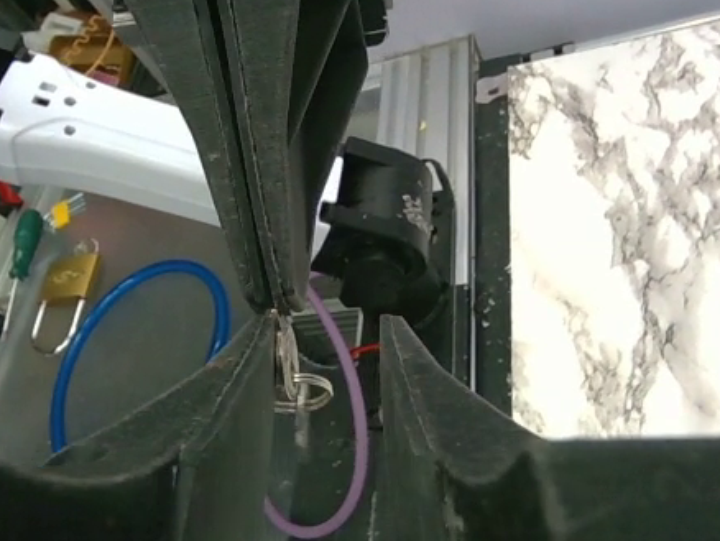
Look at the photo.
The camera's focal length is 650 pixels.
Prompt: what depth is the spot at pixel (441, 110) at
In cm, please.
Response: 60.0 cm.

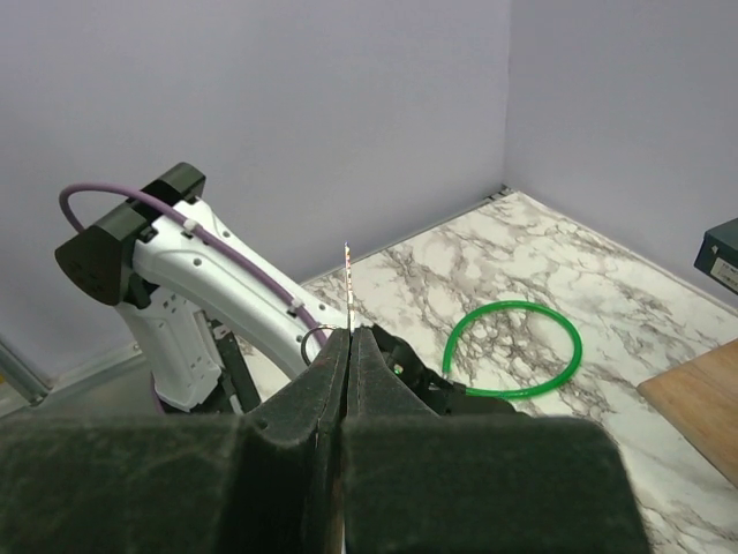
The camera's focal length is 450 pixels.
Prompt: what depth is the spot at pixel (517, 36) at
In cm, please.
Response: 87.6 cm.

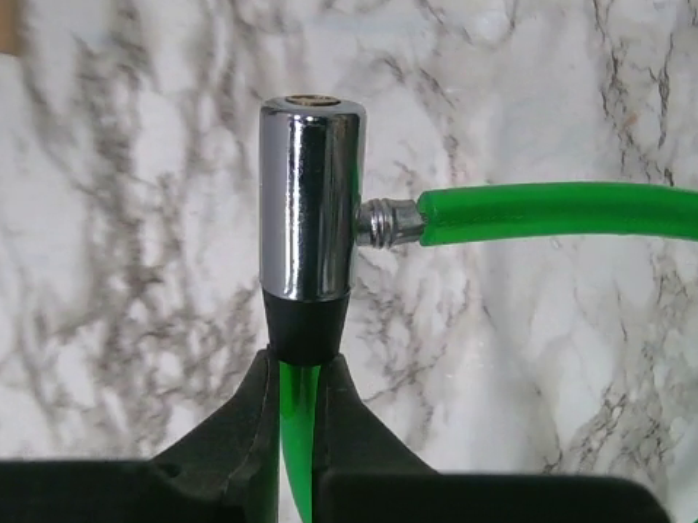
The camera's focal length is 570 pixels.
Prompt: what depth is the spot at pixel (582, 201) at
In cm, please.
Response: 13.1 cm.

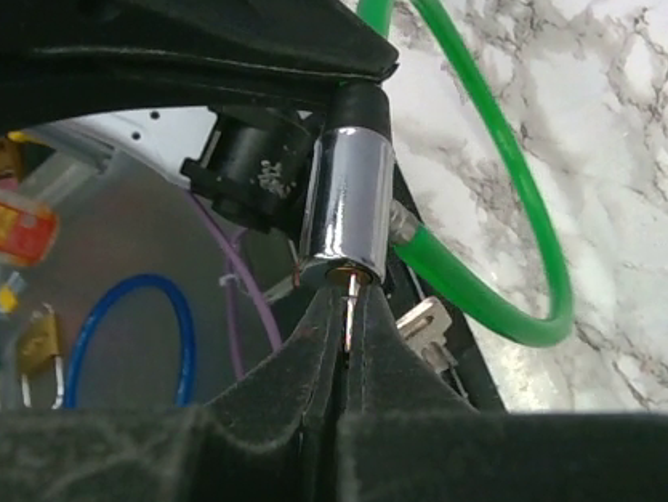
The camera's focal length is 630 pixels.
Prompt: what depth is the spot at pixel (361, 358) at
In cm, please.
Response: 9.9 cm.

